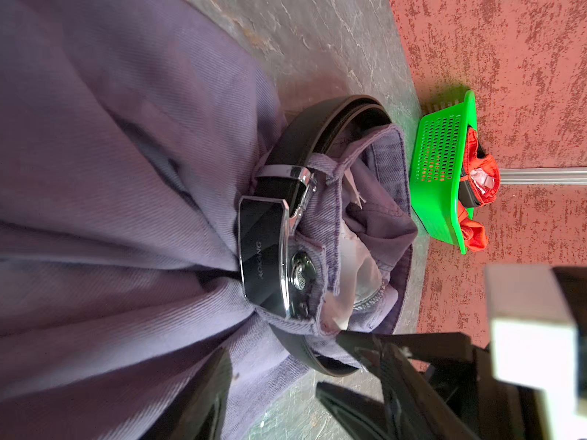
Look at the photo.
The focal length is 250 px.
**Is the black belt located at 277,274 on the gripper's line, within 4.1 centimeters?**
yes

